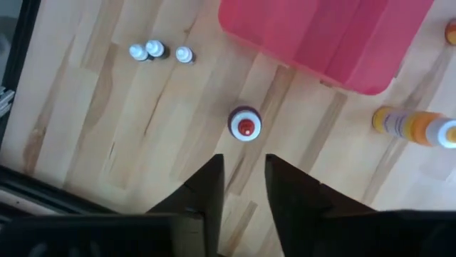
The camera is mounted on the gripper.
[request] To slide the yellow bottle at [425, 128] until it touches the cap at [154, 46], which way, left or right, must the yellow bottle at [425, 128] be pushed as seen in the image?
[reply] left
[request] Would a gripper entering from the right border of the photo reach the yellow bottle at [425, 128] sooner than one entering from the left border?
[reply] yes
[request] Annotating this image, I draw a line starting at the gripper and ending at the cap at [154, 46]. Does it head left or right?
[reply] left
[request] If a banner gradually covered the image from the bottom up, which of the cap at [154, 46] or the yellow bottle at [425, 128] would be hidden first?
[reply] the yellow bottle
[request] If this photo were flipped upside down, would the cap at [154, 46] appear below the yellow bottle at [425, 128]?
[reply] yes
